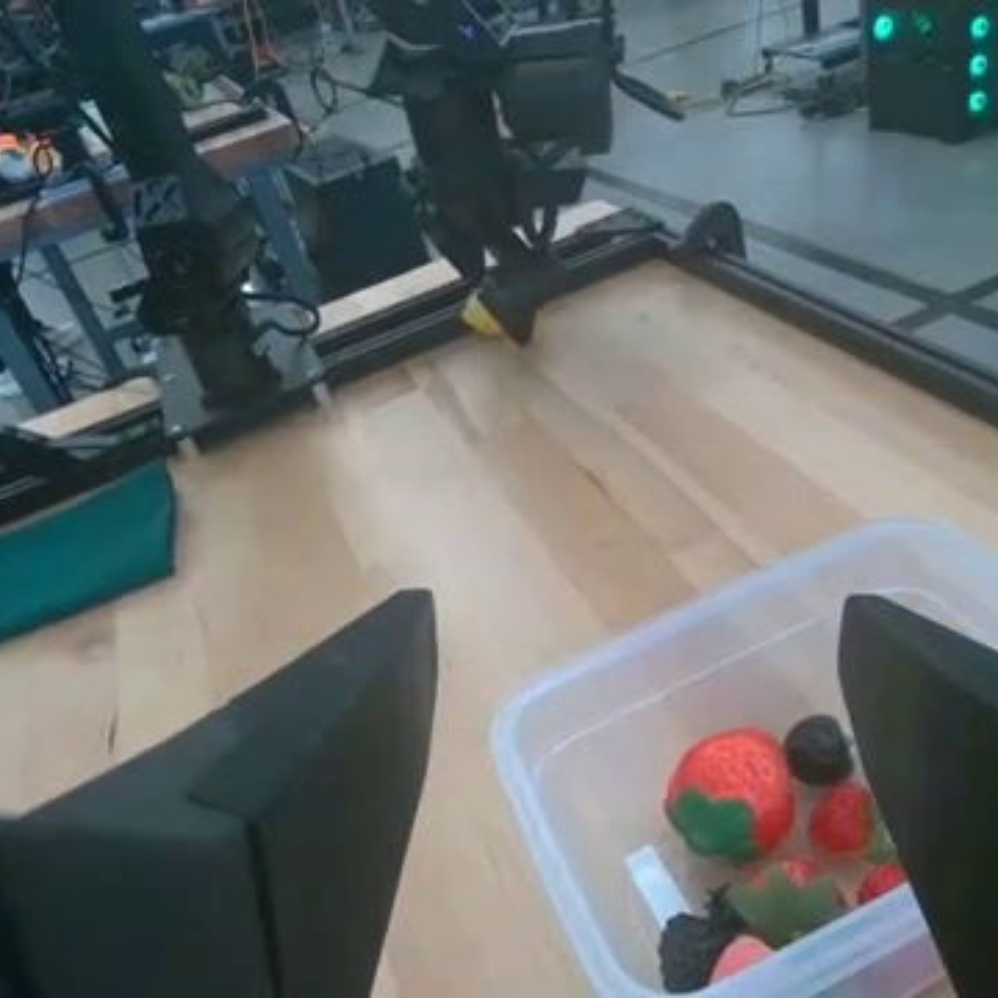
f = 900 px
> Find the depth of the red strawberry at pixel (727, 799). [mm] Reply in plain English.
In camera coordinates, the red strawberry at pixel (727, 799) has a depth of 302 mm.
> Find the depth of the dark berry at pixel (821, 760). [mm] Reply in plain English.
In camera coordinates, the dark berry at pixel (821, 760) has a depth of 332 mm.
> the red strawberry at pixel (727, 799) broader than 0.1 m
no
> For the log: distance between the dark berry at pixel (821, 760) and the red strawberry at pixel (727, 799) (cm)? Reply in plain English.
The distance from the dark berry at pixel (821, 760) to the red strawberry at pixel (727, 799) is 5.1 cm.
